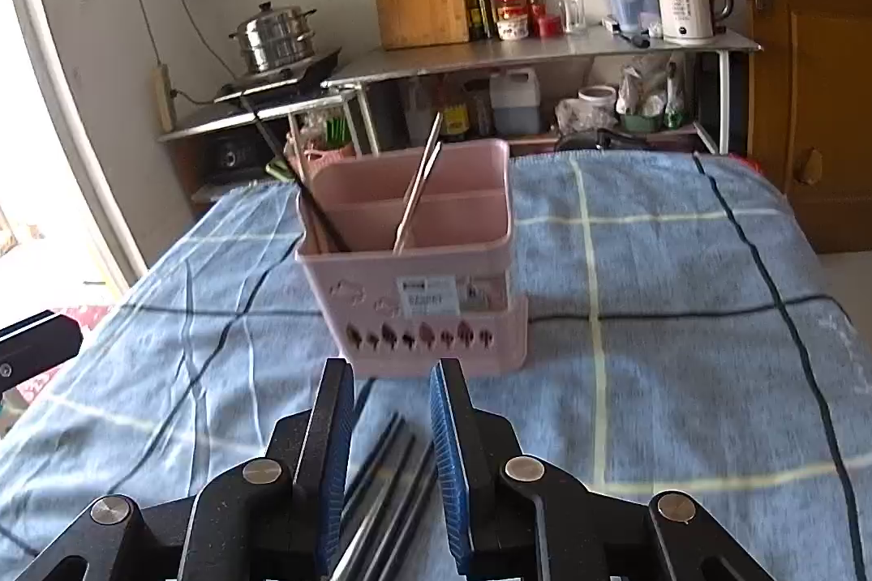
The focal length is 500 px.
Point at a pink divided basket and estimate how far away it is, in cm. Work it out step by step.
Position in the image: (424, 304)
Endpoints: (308, 278), (512, 254)
Size in pixels = sqrt((512 - 308)^2 + (278 - 254)^2) = 205 px
Physical size: about 14.0 cm
Distance from the camera = focal length * physical size / size in pixels = 500 * 14.0 / 205 = 34.1 cm
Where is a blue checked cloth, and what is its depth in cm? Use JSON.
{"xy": [663, 373], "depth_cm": 29.8}
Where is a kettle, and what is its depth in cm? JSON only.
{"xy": [690, 18], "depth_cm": 97.0}
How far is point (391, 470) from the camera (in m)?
0.301
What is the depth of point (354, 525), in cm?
27.0
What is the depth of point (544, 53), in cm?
119.1
